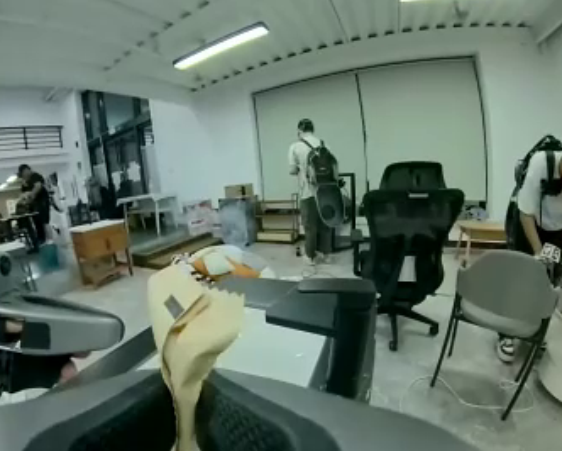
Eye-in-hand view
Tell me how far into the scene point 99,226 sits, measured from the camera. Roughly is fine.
107 in
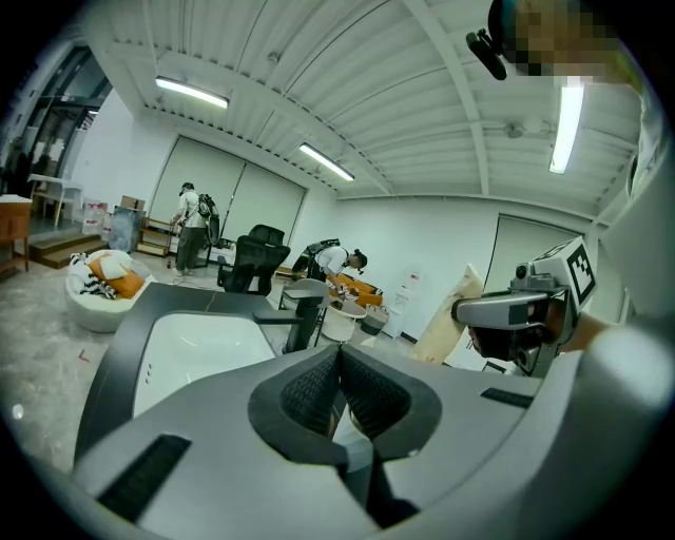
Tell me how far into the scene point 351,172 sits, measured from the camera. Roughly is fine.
138 in
